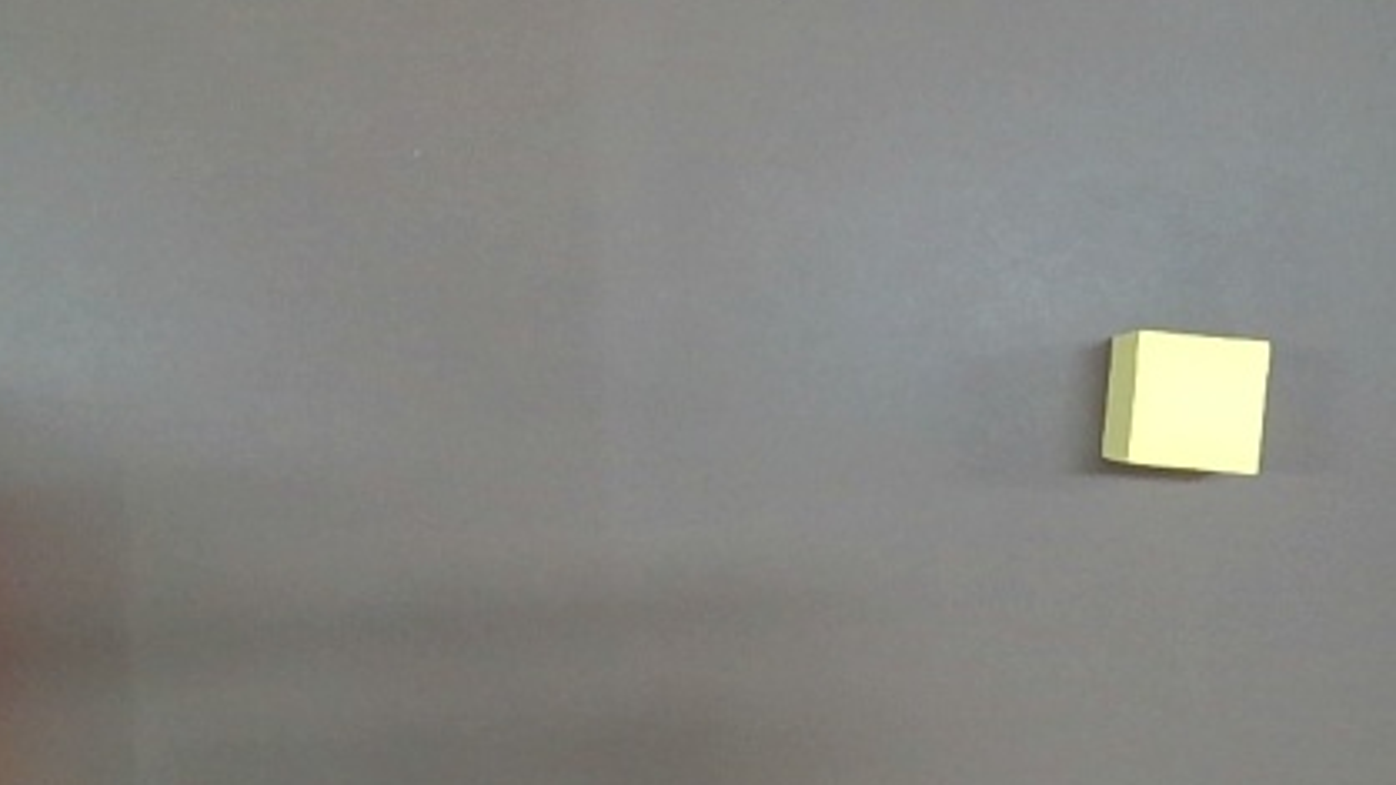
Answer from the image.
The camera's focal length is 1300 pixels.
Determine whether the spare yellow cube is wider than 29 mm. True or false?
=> true
